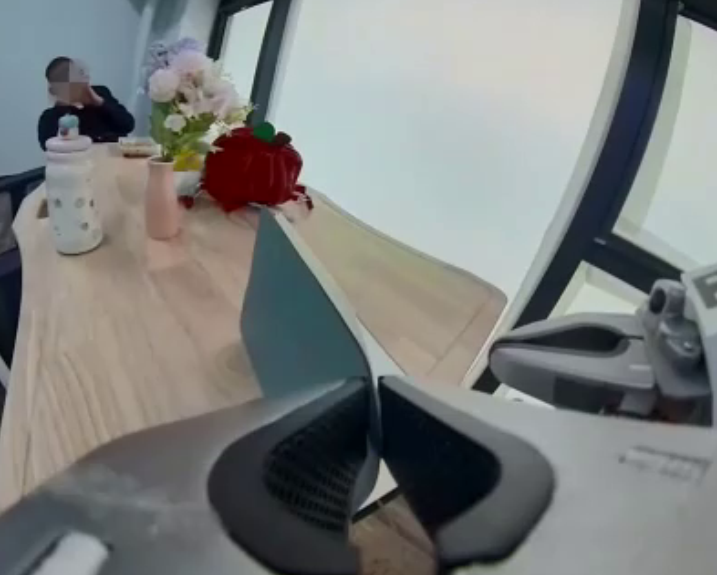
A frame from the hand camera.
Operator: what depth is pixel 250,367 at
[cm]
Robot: 27.0cm
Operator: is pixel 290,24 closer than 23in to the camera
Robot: Nope
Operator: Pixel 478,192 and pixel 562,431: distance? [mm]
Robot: 884mm
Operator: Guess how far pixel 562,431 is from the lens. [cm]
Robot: 5.9cm
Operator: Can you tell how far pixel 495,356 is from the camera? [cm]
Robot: 17.6cm
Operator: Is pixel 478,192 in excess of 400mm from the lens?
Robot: Yep
